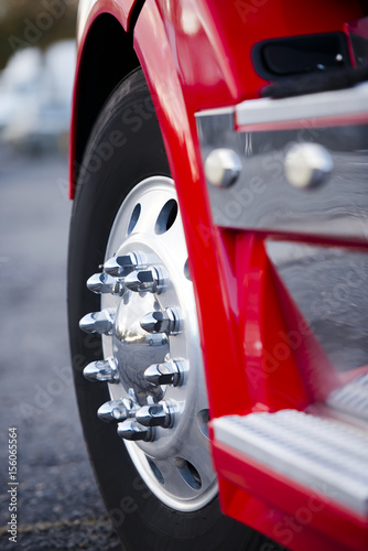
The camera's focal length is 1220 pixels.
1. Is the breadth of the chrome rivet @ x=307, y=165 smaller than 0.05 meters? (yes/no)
no
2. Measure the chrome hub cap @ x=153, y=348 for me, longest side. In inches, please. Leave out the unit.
21.1
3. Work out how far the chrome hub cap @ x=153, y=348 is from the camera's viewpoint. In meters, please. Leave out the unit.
2.011
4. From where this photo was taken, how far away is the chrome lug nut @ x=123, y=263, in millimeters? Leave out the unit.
2086
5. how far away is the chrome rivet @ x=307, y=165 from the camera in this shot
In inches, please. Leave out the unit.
60.8
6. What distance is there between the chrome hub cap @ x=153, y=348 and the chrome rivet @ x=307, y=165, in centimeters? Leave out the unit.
57.2
